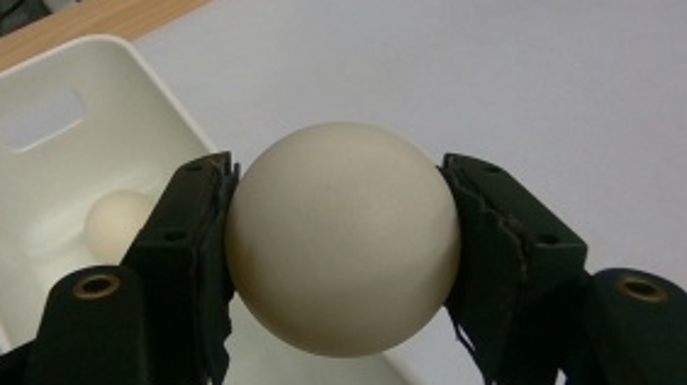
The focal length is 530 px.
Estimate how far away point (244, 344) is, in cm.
25.6
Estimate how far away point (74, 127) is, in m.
0.268
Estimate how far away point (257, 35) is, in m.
0.381
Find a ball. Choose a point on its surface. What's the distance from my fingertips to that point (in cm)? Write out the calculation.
Where the fingertips would meet: at (332, 216), depth: about 11.4 cm
Ball: at (120, 210), depth: about 25.4 cm
Ahead = object depth - fingertip depth = 25.4 - 11.4 = 14.0 cm
Right of the fingertips: about -9.0 cm
Down from the fingertips: about 0.7 cm
Distance = sqrt(ahead^2 + right^2 + down^2) = sqrt(14.0^2 + (-9.0)^2 + 0.7^2) = 16.7 cm
